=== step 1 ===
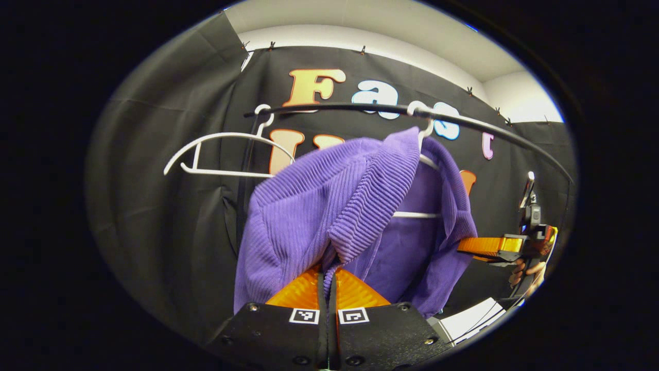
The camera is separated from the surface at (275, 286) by 109 mm.
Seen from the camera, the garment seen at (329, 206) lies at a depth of 130 mm.
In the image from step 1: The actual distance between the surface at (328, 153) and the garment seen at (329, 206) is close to 62 mm.
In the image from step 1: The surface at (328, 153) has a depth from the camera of 159 mm.
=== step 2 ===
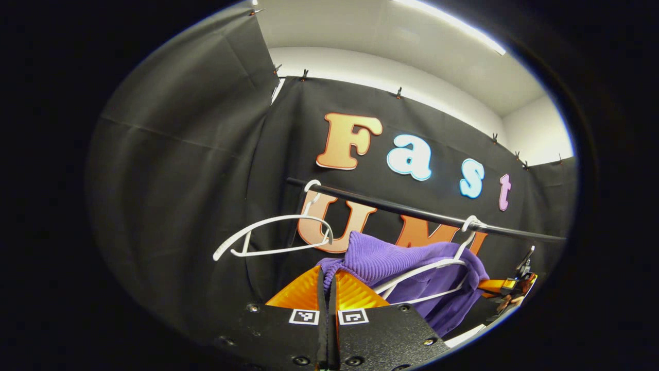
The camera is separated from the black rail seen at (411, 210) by 256 mm.
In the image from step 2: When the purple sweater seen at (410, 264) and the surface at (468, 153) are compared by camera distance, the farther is the surface at (468, 153).
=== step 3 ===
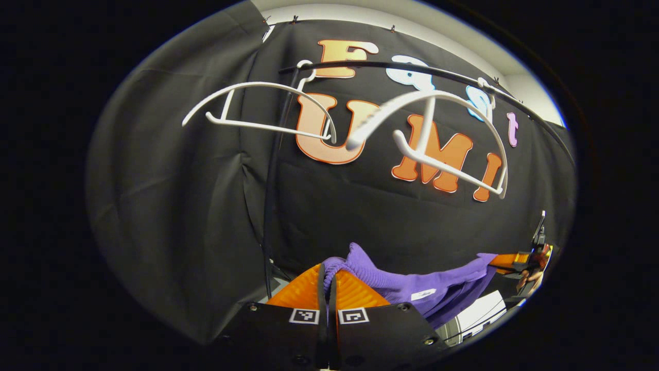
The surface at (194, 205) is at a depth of 471 mm.
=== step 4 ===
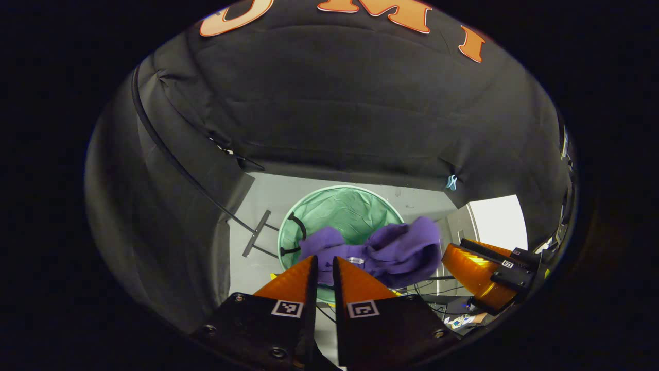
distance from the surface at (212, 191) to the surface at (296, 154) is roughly 517 mm
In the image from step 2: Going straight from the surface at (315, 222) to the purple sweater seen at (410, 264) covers 566 mm.
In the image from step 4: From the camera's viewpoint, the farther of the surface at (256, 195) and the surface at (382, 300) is the surface at (256, 195).
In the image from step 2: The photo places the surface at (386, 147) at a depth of 690 mm.
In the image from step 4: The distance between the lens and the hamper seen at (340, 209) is 596 mm.
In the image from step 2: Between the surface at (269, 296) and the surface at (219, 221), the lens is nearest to the surface at (219, 221).
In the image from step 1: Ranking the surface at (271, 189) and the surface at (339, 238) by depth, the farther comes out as the surface at (271, 189).
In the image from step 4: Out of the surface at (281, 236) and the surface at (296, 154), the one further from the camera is the surface at (296, 154).
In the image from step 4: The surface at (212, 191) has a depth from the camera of 725 mm.
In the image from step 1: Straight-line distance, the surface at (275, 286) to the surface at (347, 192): 110 mm.
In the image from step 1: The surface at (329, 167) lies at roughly 155 mm from the camera.
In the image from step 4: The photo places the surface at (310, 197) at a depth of 477 mm.
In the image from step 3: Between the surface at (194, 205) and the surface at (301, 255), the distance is 669 mm.
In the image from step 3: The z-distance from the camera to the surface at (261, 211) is 774 mm.
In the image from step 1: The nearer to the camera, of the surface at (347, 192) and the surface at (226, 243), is the surface at (347, 192).
